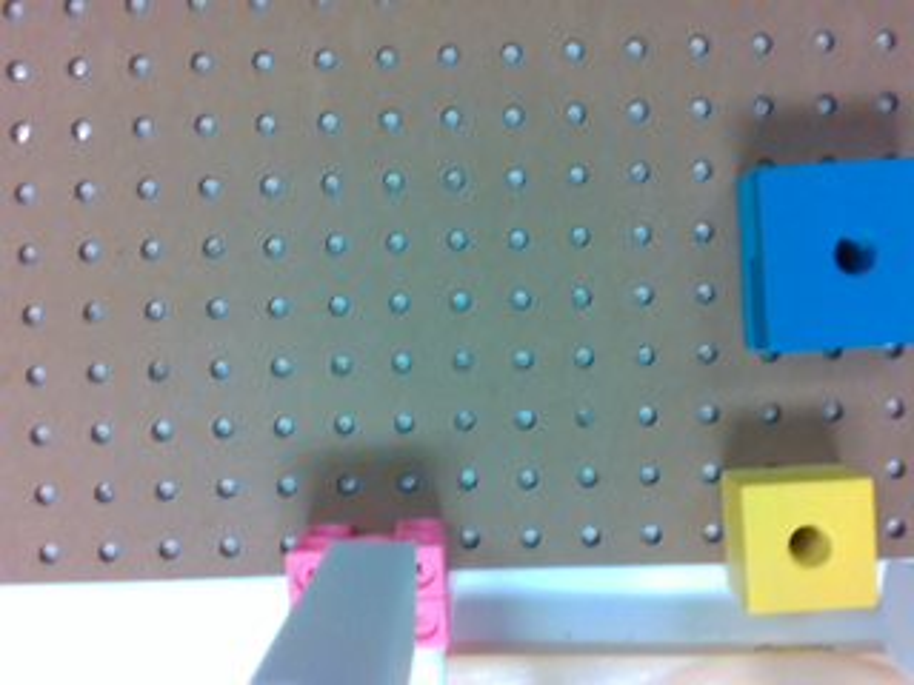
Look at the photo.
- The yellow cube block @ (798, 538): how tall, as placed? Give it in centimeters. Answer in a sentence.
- It's 3.0 centimeters tall.
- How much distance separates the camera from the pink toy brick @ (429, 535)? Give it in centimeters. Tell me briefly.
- Close to 34.1 centimeters.
